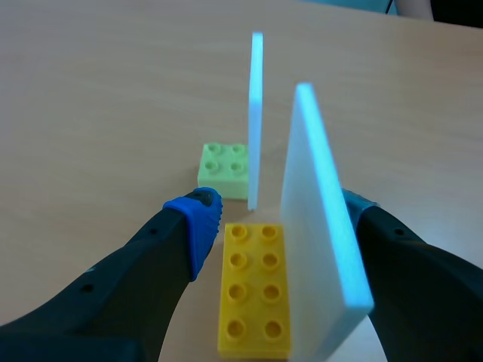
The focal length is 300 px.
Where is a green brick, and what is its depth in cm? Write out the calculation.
Pixel: (223, 165)
Edge pixels: (223, 145), (223, 197)
Span in the image = 197 - 145 = 52 px
Actual span ~ 3.4 cm
Depth = focal length * actual span / span in the image = 300 * 3.4 / 52 = 19.6 cm
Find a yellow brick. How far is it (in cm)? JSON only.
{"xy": [253, 327], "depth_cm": 11.6}
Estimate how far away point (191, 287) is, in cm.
16.0
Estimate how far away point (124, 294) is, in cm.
7.8
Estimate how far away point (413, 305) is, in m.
0.086
